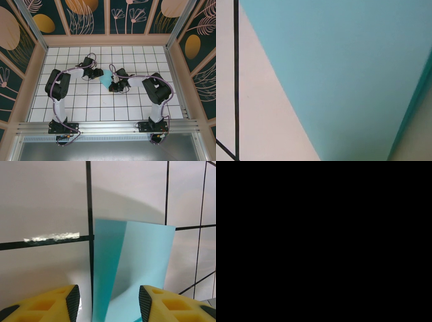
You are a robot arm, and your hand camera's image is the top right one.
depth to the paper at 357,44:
0.07 m.
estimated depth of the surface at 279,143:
0.11 m.
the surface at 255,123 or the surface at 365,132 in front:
The surface at 365,132.
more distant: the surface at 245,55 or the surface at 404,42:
The surface at 245,55.
